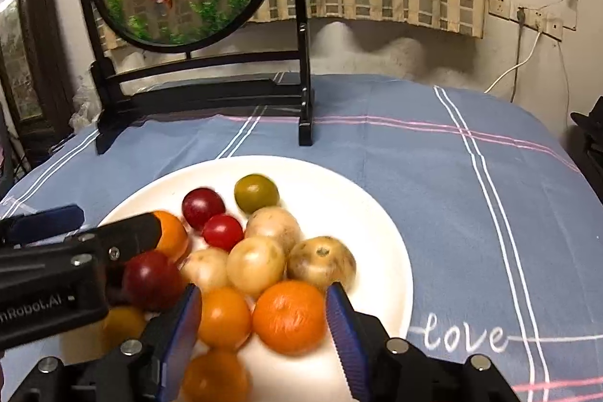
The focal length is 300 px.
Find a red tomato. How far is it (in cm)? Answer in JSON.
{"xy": [221, 232], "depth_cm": 21.4}
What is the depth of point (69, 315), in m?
0.08
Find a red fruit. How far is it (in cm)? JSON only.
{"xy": [200, 204], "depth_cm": 23.4}
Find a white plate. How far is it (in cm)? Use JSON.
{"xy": [299, 401], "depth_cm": 14.2}
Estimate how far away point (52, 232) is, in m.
0.15
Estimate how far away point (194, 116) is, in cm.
46.5
